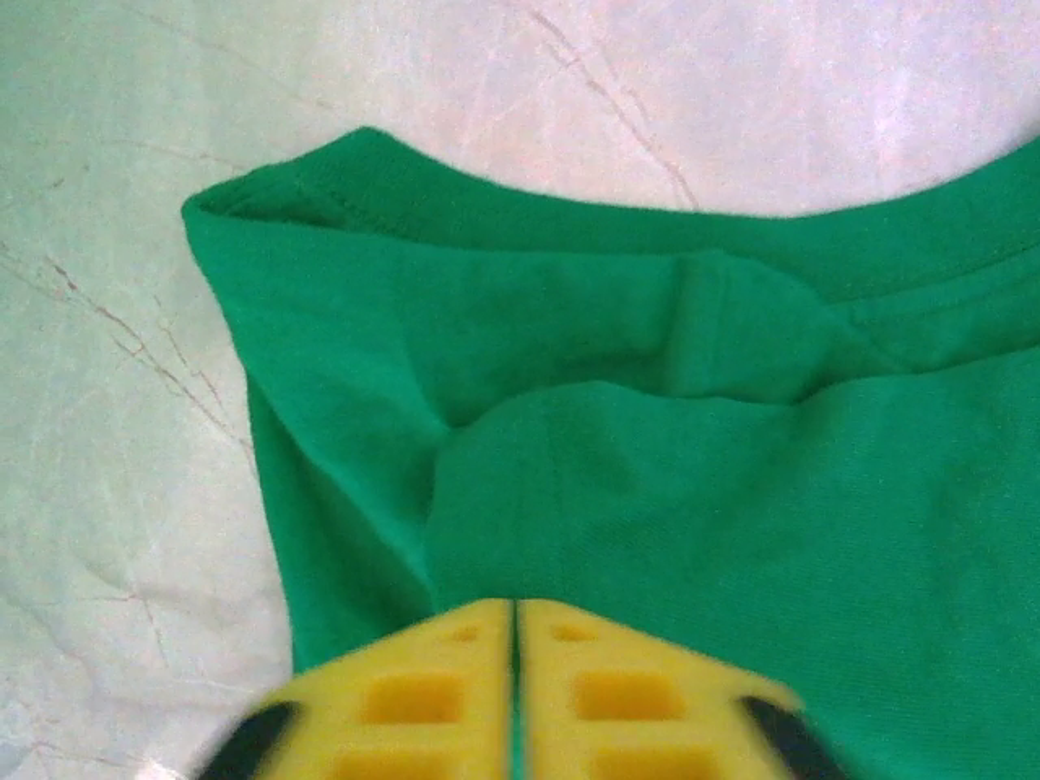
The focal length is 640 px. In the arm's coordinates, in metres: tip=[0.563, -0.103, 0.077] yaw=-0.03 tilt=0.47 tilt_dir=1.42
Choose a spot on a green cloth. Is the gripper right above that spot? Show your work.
Green cloth: at (745, 437)
Where the gripper would land: (499, 553)
Error right in the picture ≈ 0.050 m
Error up in the picture ≈ 0.026 m
Picture right, in the arm's axes = (cos(yaw), sin(yaw)) = (cos(-0.03), sin(-0.03)) = (1.000, -0.030)
Picture up, in the arm's axes = (-sin(yaw), cos(yaw)) = (0.030, 1.000)
Move = error right × picture right + error up × picture up = 0.050 × (1.000, -0.030) + 0.026 × (0.030, 1.000) = (0.051, 0.024) m
New position = tip + move = (0.563, -0.103) + (0.051, 0.024) = (0.614, -0.079) m
Length of the move = √(0.051² + 0.024²) = 0.056 m
Lined up (within 0.02 m)? 0.056 ≥ 0.02, so no
